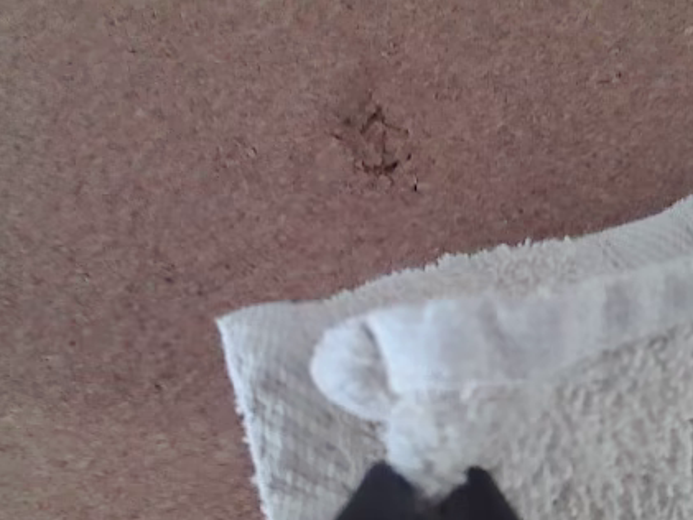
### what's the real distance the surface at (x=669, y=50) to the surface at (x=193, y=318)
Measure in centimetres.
Best guess: 11.7 cm.

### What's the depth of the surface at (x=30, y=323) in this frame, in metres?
Close to 0.178 m.

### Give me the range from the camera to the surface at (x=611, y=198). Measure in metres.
The depth is 0.182 m.

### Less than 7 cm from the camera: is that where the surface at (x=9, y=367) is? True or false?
False.

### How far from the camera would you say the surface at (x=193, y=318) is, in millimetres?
About 178 mm.

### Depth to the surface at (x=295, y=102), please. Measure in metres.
It's 0.184 m away.

